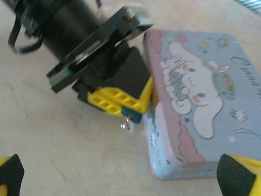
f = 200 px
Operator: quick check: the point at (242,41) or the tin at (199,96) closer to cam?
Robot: It looks like the tin at (199,96) is nearer.
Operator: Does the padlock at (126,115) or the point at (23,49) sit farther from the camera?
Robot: That would be the padlock at (126,115).
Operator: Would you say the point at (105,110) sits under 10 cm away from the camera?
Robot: No.
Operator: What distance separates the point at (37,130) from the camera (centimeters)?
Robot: 23.2 cm, roughly.
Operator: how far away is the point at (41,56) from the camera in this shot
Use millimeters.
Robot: Depth: 299 mm.
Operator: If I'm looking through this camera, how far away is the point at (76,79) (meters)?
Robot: That's 0.177 m.
